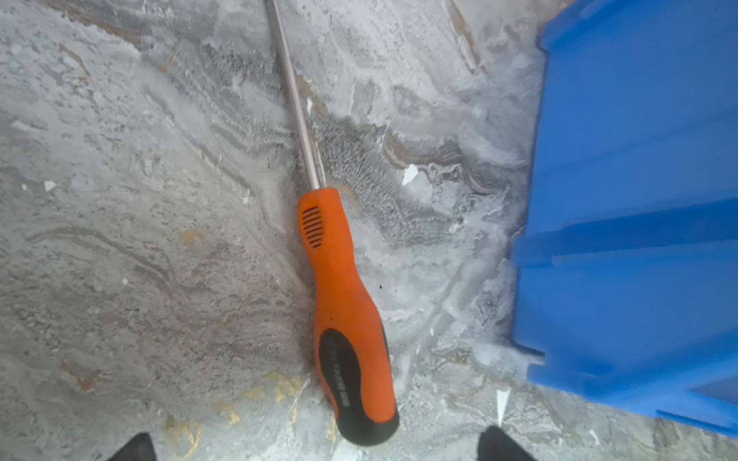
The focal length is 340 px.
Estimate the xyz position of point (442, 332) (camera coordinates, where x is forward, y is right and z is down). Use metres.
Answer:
(0.185, 0.037, 0.052)

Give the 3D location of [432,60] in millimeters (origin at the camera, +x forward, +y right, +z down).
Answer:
(203, 33, -90)

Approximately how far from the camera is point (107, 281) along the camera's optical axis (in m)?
0.11

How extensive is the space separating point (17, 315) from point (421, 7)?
0.769 ft

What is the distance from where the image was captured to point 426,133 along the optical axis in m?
0.20

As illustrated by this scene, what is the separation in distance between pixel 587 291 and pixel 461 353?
65 millimetres

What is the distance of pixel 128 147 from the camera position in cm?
12.3

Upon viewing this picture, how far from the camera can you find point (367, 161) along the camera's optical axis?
0.574ft

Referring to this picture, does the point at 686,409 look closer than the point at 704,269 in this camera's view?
No

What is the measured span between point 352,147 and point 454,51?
9.1cm

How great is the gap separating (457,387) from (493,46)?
0.19 meters

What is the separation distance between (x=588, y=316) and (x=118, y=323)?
20.2cm

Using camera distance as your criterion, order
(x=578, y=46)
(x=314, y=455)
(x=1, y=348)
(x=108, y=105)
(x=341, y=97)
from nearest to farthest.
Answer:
(x=1, y=348) < (x=108, y=105) < (x=314, y=455) < (x=341, y=97) < (x=578, y=46)

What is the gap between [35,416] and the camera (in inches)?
3.84

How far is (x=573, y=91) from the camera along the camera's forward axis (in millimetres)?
216

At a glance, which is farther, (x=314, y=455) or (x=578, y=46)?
(x=578, y=46)

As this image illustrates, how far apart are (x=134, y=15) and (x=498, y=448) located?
0.624ft

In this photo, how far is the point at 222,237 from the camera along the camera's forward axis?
0.445ft

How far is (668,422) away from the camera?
270 millimetres

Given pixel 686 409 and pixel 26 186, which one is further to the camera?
pixel 686 409

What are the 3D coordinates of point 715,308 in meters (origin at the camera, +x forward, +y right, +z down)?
(0.130, 0.115, 0.025)

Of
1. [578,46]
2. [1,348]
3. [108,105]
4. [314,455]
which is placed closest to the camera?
[1,348]

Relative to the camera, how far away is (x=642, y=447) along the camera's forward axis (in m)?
0.25
